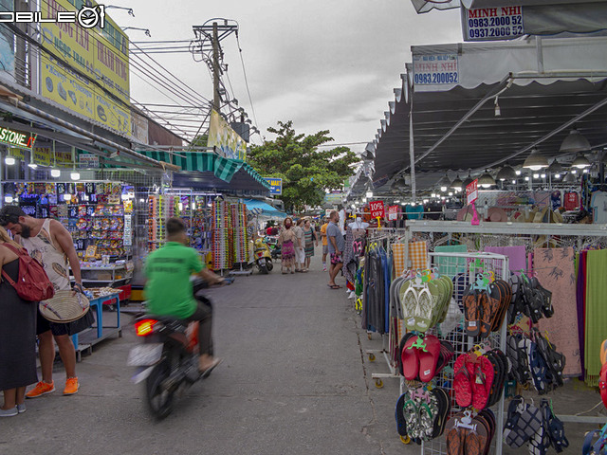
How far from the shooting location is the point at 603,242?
4577 mm

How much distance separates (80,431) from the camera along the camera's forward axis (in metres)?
3.86

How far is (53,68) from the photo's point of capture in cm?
1125

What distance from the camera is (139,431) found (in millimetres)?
3858

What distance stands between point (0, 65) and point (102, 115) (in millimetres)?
4151

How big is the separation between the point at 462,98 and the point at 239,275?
9838 mm

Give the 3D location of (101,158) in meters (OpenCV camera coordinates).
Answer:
(-4.50, -1.54, 9.88)

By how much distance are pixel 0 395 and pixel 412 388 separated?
4.29 meters

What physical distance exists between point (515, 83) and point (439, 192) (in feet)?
67.5

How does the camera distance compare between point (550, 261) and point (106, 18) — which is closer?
point (550, 261)

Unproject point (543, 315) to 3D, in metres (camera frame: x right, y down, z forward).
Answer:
(1.78, 0.65, 3.23)

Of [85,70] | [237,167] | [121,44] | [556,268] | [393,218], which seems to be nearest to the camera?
[556,268]

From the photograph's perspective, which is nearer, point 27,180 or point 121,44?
point 27,180

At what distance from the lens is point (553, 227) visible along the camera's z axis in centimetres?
383

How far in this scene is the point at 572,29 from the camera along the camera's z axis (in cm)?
458

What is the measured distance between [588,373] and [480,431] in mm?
1711

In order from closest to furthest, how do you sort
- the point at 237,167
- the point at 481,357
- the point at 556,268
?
1. the point at 481,357
2. the point at 556,268
3. the point at 237,167

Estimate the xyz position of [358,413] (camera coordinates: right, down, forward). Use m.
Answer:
(0.52, 1.76, 4.14)

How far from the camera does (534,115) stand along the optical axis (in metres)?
7.15

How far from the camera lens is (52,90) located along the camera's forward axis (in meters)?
11.2

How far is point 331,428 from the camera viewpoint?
3.85 meters

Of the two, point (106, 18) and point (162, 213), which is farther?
point (106, 18)

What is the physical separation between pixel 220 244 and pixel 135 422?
27.4 ft
